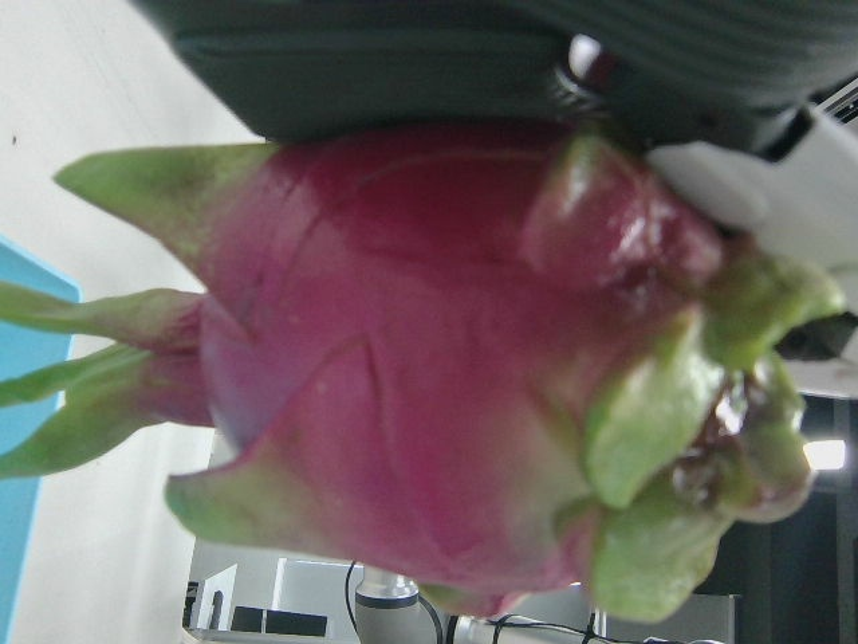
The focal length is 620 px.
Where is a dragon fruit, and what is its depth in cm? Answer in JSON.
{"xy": [489, 374], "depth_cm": 9.1}
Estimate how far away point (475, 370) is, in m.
0.09
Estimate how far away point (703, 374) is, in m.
0.09
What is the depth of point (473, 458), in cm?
9.5
